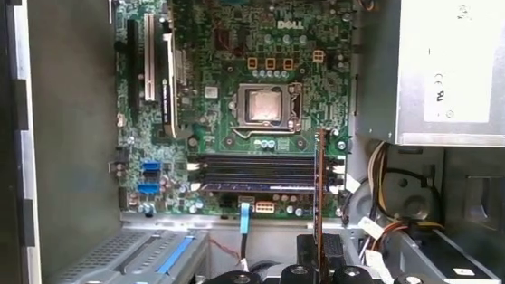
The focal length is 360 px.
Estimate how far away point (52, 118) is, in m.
0.279
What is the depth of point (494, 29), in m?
0.229
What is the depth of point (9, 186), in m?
0.227
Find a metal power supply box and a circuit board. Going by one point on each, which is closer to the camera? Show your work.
Metal power supply box: pixel (439, 83), depth ~ 23.2 cm
Circuit board: pixel (266, 59), depth ~ 36.4 cm
Compare the depths: 23.2 < 36.4
Answer: metal power supply box
